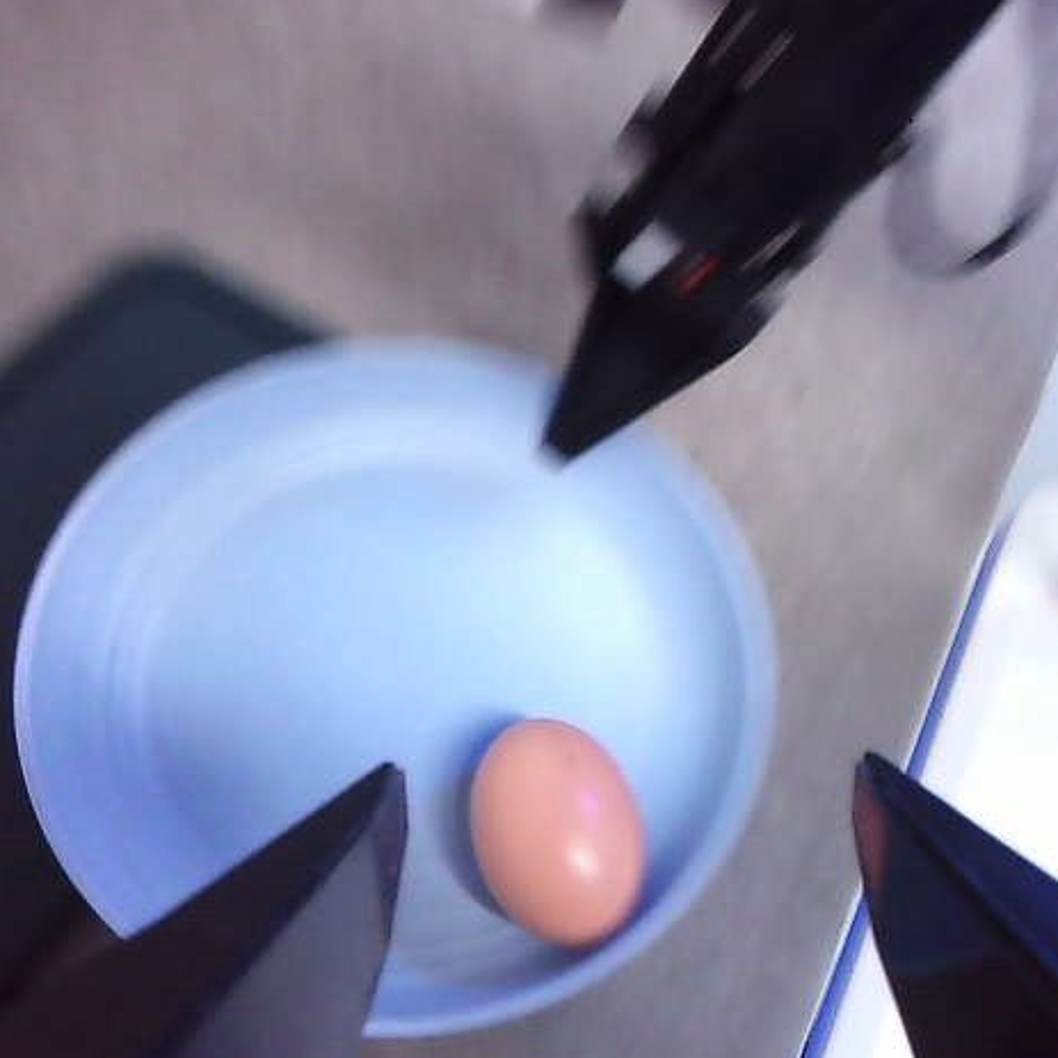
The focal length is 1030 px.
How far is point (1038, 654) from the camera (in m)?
0.43
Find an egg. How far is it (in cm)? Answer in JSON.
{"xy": [554, 805], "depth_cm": 28.6}
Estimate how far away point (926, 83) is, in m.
0.26
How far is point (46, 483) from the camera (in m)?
0.38
